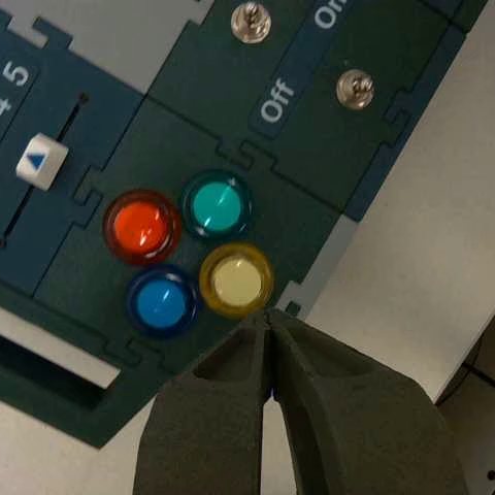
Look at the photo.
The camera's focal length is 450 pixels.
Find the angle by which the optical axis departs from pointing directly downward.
7 deg

